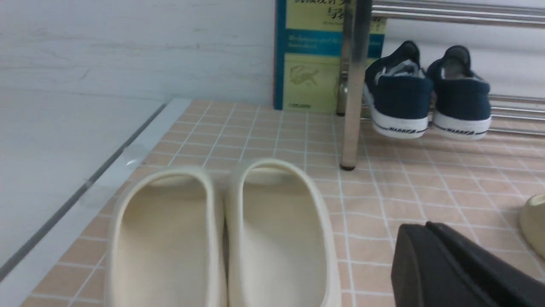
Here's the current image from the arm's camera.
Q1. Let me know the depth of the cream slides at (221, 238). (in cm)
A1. 37.6cm, roughly.

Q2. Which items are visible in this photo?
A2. The photo shows a pair of cream slides, a pair of navy shoes on a metal rack, a blue and yellow panel, a tiled surface, a white wall and part of a dark gripper.

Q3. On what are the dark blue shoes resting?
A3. On a metal rack.

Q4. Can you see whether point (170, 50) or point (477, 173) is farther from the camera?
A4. Point (170, 50), by depth.

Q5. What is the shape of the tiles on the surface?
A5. They are rectangular.

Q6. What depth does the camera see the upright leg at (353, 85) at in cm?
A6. That's 51.0cm.

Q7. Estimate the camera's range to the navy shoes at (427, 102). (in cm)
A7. Approximately 47.7cm.

